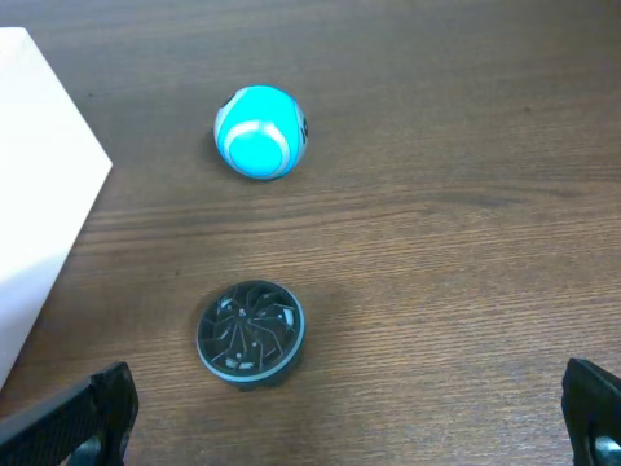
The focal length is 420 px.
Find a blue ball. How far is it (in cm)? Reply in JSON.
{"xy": [259, 121], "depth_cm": 25.2}
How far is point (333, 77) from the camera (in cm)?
37.2
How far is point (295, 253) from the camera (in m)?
0.258
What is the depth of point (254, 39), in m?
0.421
